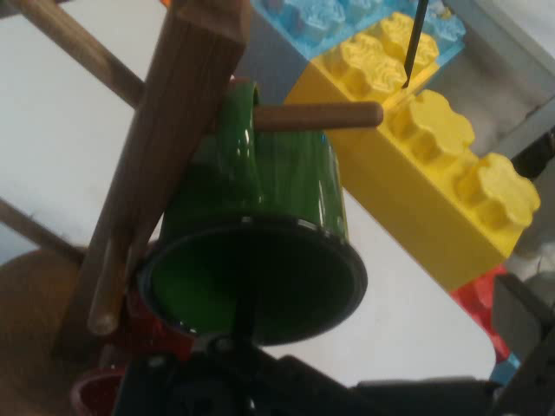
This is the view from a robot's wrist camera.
- Estimate the distance between the camera and the wooden mug stand at pixel x=166, y=165. Measure in cm. If something is missing from the image, reply "NOT_FOUND".
- roughly 18.8 cm
- Estimate depth: the green mug at pixel x=261, y=251. Measure in cm. If something is missing from the image, reply "NOT_FOUND".
- roughly 25.2 cm
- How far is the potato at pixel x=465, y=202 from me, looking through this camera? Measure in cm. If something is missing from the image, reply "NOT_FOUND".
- NOT_FOUND
